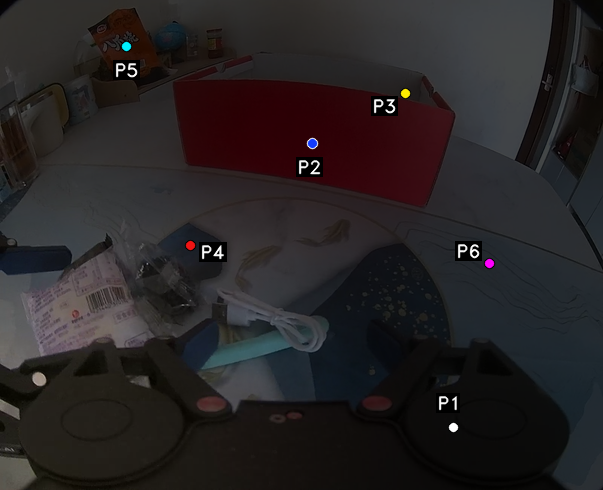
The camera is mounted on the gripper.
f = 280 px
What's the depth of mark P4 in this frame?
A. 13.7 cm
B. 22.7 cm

B

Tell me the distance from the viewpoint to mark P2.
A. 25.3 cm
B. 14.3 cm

A

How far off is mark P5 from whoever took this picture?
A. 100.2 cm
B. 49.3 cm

B

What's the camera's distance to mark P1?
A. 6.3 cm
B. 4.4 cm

B

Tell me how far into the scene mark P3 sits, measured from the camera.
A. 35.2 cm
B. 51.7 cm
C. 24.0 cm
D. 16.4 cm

A

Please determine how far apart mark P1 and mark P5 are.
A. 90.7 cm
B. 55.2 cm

A

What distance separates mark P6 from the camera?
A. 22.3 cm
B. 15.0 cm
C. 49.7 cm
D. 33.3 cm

A

